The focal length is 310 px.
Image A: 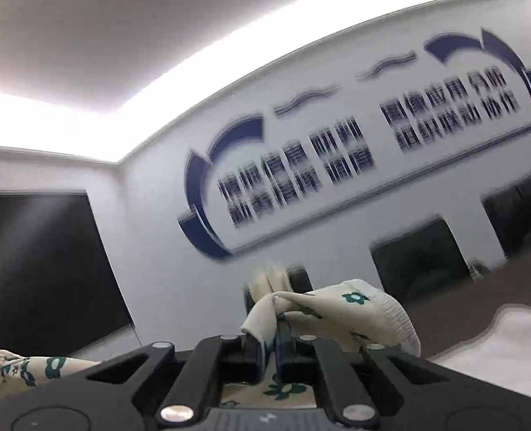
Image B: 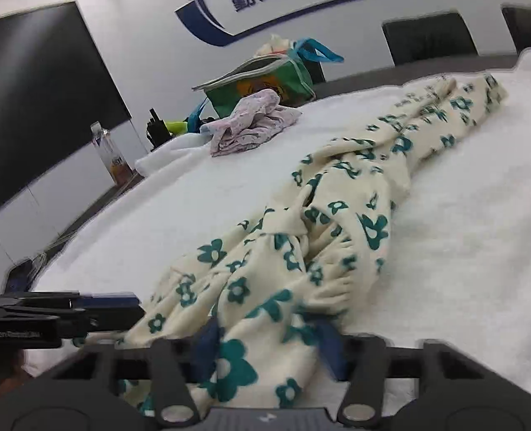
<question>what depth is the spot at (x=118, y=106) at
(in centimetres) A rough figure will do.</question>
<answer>241 cm</answer>
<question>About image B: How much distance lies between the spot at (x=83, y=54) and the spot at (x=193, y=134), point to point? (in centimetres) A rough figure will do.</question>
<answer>230 cm</answer>
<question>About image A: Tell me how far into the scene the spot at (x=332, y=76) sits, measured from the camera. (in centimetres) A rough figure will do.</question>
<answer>257 cm</answer>
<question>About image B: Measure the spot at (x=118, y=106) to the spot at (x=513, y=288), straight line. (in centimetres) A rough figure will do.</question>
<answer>287 cm</answer>
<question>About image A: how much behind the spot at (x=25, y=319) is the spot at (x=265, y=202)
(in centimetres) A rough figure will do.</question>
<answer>118 cm</answer>
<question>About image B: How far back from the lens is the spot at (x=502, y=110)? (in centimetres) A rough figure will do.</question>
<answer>34 cm</answer>
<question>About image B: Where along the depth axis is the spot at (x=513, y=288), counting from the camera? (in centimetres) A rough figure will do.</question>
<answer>13 cm</answer>
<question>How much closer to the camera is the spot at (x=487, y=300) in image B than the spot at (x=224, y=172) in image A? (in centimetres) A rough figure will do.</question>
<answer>271 cm</answer>
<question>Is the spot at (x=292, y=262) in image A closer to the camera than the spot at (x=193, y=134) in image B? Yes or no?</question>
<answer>no</answer>
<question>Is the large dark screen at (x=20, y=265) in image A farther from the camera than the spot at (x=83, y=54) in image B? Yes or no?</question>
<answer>no</answer>
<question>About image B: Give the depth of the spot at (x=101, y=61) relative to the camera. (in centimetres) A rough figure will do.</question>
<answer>224 cm</answer>
